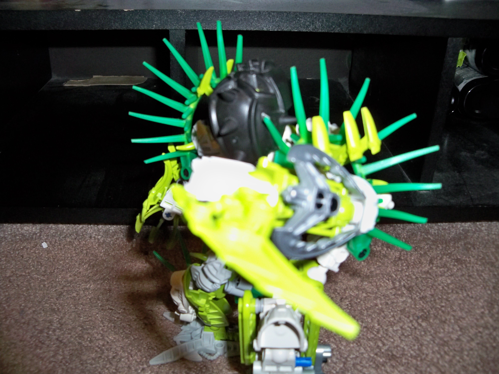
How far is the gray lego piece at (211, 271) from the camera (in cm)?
31.3
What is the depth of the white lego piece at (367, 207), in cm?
19.8
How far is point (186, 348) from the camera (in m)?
0.329
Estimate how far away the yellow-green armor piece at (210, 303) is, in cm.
36.6
